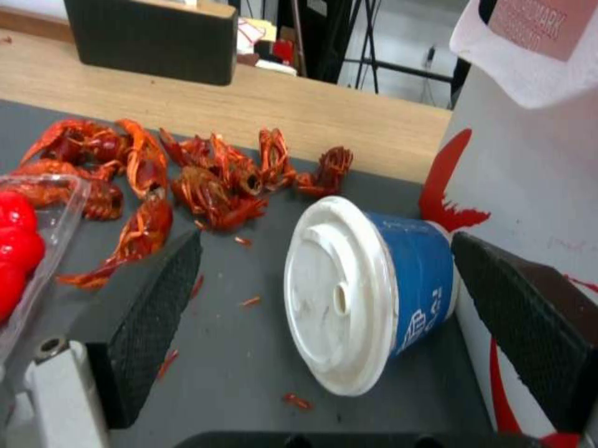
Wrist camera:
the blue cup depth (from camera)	156 millimeters
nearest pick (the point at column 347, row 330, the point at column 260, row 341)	the point at column 347, row 330
